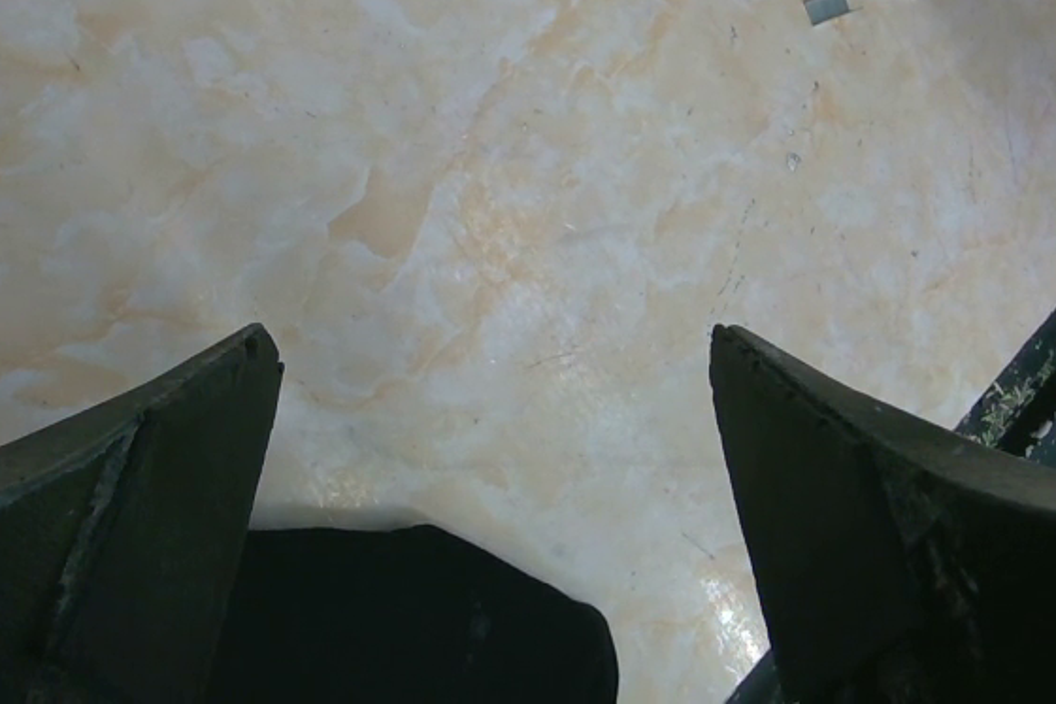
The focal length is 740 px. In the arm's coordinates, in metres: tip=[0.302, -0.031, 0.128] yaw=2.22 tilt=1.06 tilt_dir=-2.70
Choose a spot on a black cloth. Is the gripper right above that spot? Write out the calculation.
Black cloth: at (344, 618)
Where the gripper would land: (384, 356)
Offset right in the image ≈ -0.014 m
Offset up in the image ≈ -0.082 m
Image right, in the arm's axes = (cos(yaw), sin(yaw)) = (cos(2.22), sin(2.22)) = (-0.605, 0.797)
Image up, in the arm's axes = (-sin(yaw), cos(yaw)) = (-0.797, -0.605)
Move = offset right · image right + offset up · image up = -0.014 · (-0.605, 0.797) + (-0.082) · (-0.797, -0.605) = (0.074, 0.038) m
Goal = tip + move = (0.302, -0.031) + (0.074, 0.038) = (0.376, 0.007) m
Length of the move = √(0.074² + 0.038²) = 0.083 m
Lined up (within 0.02 m)? 0.083 ≥ 0.02, so no
